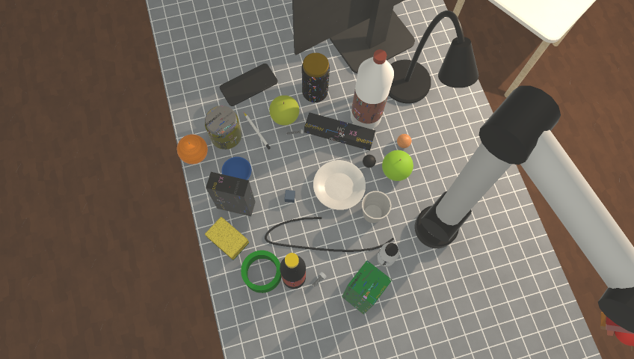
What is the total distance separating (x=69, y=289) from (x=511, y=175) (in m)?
1.69

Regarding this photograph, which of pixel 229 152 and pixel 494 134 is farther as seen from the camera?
pixel 229 152

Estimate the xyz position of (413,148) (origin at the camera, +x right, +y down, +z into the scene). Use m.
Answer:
(0.270, -0.087, 1.477)

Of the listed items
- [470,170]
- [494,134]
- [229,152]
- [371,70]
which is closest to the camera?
[494,134]

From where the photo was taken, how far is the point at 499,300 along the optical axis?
134.1cm

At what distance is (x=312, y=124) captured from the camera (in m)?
1.45

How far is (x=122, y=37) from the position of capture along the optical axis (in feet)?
8.10

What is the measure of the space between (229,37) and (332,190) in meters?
0.57

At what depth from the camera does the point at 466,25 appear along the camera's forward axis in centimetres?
252.7

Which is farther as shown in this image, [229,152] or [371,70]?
[229,152]

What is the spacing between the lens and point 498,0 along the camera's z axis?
2019 mm

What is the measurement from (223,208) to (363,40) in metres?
0.65

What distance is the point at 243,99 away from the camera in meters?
1.51

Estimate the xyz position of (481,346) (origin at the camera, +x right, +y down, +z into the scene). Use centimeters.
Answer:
(40.6, 41.1, 130.3)

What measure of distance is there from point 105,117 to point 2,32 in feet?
2.26

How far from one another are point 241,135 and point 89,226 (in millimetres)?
1053

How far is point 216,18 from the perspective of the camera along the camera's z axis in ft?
5.28

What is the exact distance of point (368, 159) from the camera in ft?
4.67

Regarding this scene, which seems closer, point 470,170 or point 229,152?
point 470,170

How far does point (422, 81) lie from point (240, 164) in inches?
22.59

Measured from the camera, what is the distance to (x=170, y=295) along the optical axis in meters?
2.08

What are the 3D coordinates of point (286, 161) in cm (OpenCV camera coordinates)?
(-8.3, -5.0, 145.7)

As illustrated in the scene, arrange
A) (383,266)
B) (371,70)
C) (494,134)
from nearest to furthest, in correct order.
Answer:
1. (494,134)
2. (371,70)
3. (383,266)
